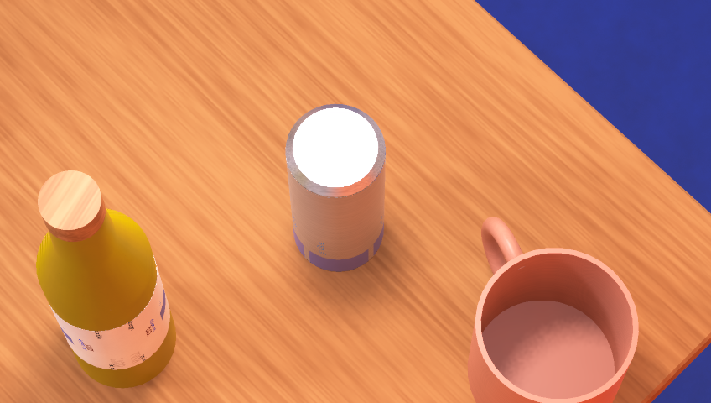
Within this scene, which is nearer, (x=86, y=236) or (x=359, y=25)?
(x=86, y=236)

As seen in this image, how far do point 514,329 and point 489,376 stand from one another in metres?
0.089

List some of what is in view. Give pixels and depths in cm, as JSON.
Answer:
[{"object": "can", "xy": [336, 186], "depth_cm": 106.3}, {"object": "mug", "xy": [549, 326], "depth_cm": 117.2}]

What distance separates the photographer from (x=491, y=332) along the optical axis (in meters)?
1.171

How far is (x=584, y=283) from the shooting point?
113.0 centimetres

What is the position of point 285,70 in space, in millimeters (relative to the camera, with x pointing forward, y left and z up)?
(1232, 42, 80)

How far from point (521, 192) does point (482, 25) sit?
11.1cm

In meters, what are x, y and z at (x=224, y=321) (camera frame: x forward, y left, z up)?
(1.178, 0.076, -0.070)

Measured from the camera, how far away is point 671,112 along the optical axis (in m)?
2.029

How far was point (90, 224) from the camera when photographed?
37.69 inches

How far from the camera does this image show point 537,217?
3.934 feet

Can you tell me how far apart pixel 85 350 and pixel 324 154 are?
17.1 centimetres

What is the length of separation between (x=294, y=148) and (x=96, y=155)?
0.189m

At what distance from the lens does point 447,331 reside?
46.27 inches

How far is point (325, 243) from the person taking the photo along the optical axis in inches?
44.77

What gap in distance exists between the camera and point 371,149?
42.13 inches

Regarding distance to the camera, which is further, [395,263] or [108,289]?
[395,263]

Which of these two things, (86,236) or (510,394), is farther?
(510,394)
